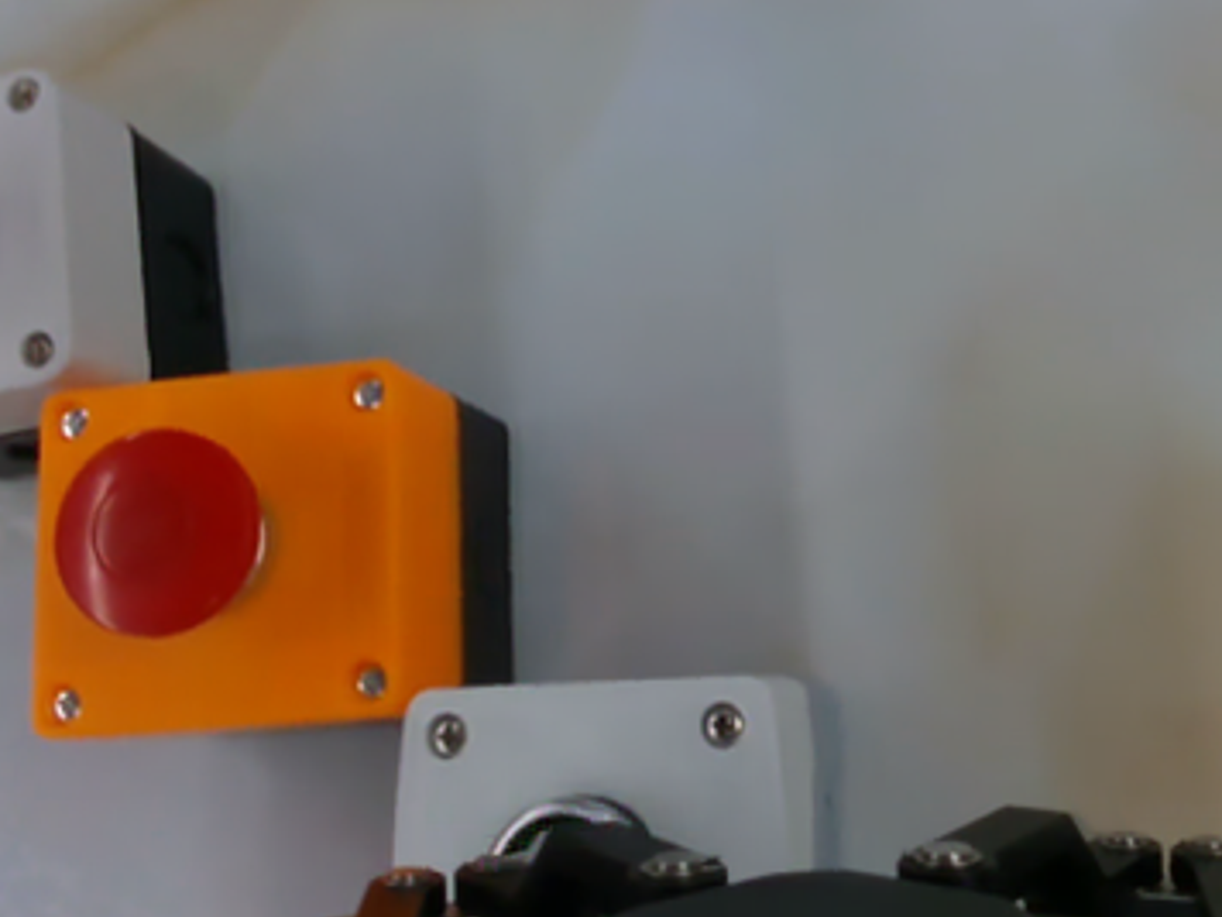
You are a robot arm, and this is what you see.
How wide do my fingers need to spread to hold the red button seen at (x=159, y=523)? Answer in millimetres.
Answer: 39
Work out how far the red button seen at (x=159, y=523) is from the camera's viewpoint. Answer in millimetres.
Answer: 295
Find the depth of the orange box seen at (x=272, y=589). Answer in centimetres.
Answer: 30.9
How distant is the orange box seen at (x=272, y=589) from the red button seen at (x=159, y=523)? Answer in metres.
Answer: 0.026
